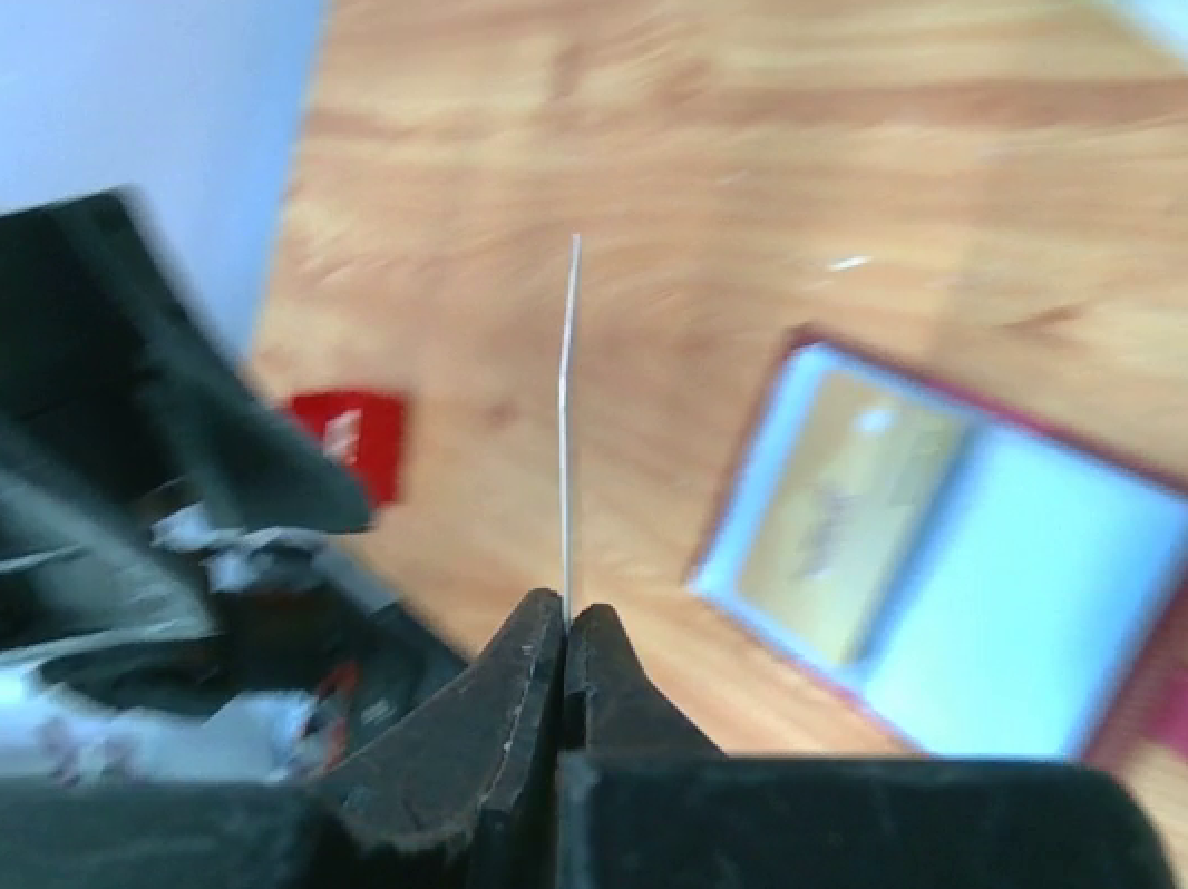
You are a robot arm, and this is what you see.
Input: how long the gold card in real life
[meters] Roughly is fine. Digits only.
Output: 0.08
